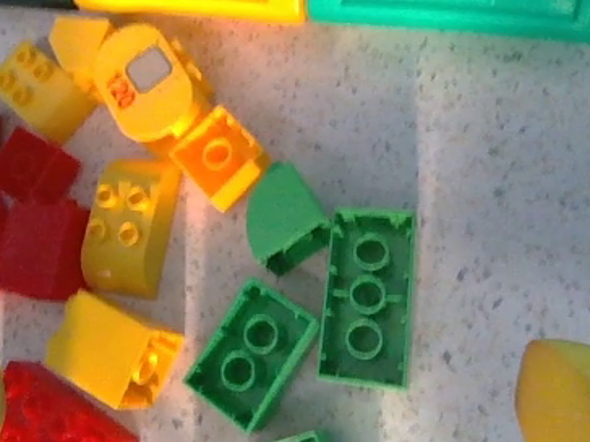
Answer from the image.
In the camera image, is it false that the yellow brick seen at [119, 355] isn't on the green brick seen at [255, 352]'s left?
A: no B: yes
B
For a person facing the camera, which one is on their right, the green brick seen at [255, 352] or the yellow brick seen at [119, 355]?
A: the yellow brick B: the green brick
A
